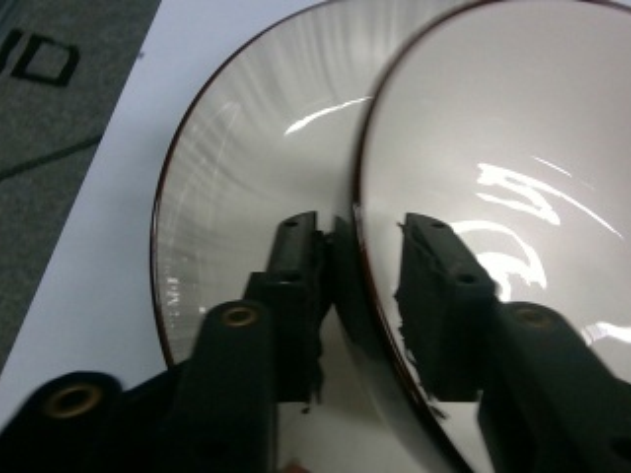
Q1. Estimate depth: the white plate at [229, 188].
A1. 12.5 centimeters

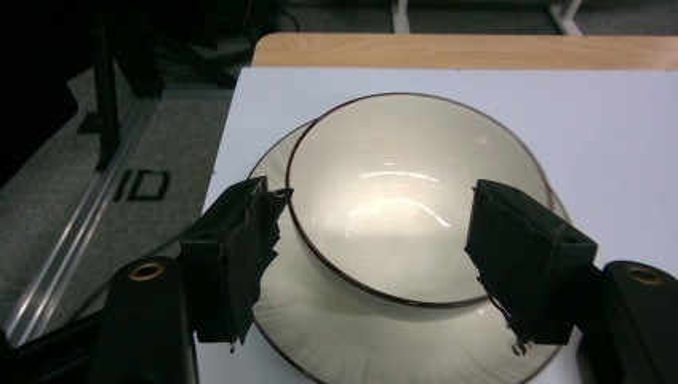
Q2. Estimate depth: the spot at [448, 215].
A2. 21.3 centimeters

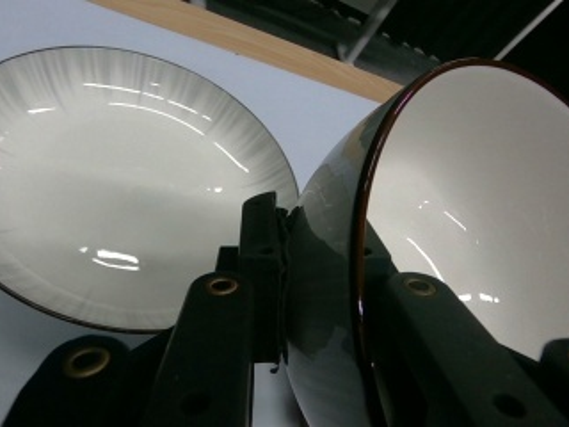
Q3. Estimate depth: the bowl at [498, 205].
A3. 17.8 centimeters

